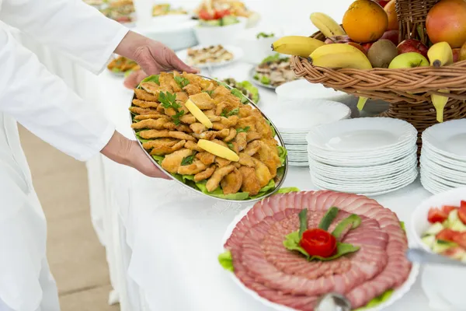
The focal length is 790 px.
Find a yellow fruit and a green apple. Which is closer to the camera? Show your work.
Yellow fruit: pixel (297, 45), depth ≈ 172.8 cm
Green apple: pixel (408, 61), depth ≈ 156.7 cm
Depths: 156.7 < 172.8
Answer: green apple
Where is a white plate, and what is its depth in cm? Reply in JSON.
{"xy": [361, 134], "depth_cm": 176.0}
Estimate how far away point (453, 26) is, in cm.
159.8
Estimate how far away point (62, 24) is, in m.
2.00
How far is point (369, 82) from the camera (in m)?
1.55
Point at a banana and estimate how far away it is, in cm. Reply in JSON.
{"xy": [438, 61], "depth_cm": 148.7}
